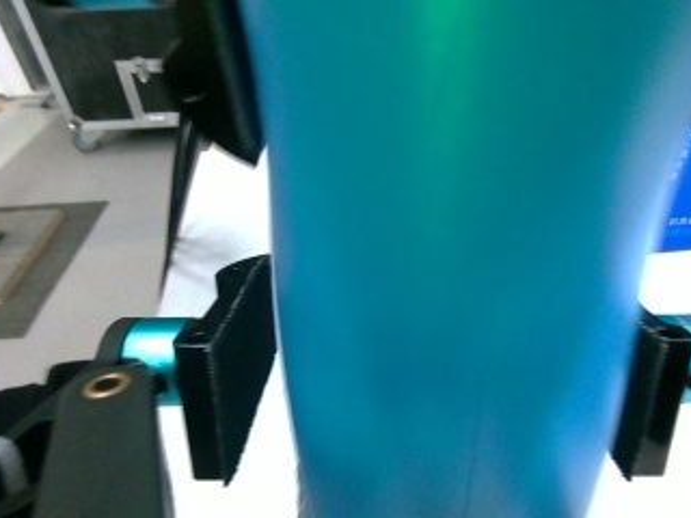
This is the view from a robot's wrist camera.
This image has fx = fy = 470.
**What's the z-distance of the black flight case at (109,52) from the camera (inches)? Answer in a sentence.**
It's roughly 65.2 inches from the lens.

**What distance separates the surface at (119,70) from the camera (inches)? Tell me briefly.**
Roughly 66.0 inches.

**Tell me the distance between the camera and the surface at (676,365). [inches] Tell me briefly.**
Looks like 2.5 inches.

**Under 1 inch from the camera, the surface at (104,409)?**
No

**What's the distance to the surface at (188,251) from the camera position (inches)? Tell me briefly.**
Somewhere near 13.5 inches.

